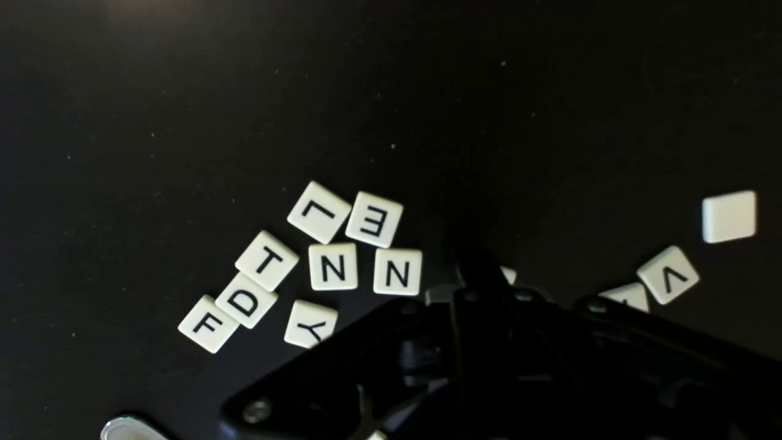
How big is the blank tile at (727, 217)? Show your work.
Actual span ~ 2.1 cm
Opposite edges: (702, 221), (757, 213)
Span in pixels = sqrt((757 - 702)**2 + (221 - 213)**2) = 56 px
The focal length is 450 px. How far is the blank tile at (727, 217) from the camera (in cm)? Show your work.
Depth = focal length * actual span / span in pixels = 450 * 2.1 / 56 = 16.9 cm
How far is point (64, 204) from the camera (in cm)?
17.1
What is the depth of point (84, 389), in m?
0.19
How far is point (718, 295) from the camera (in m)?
0.19
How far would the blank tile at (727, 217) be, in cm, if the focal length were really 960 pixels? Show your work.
Depth = focal length * actual span / span in pixels = 960 * 2.1 / 56 = 36.0 cm
